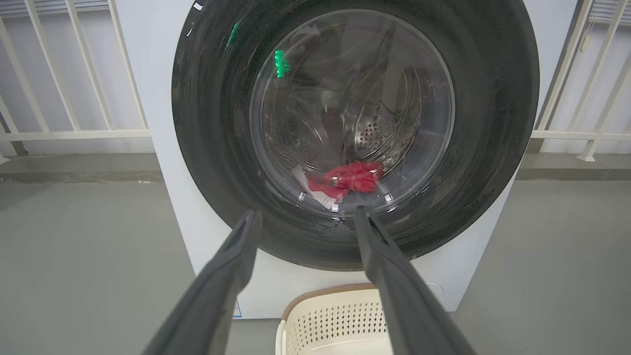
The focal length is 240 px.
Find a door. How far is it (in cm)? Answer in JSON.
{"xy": [492, 124], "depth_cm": 30.7}
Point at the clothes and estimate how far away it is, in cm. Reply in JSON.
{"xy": [350, 179], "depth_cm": 45.0}
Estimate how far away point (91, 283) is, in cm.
62.3
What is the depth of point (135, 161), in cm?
112.1
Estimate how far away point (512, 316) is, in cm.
55.7
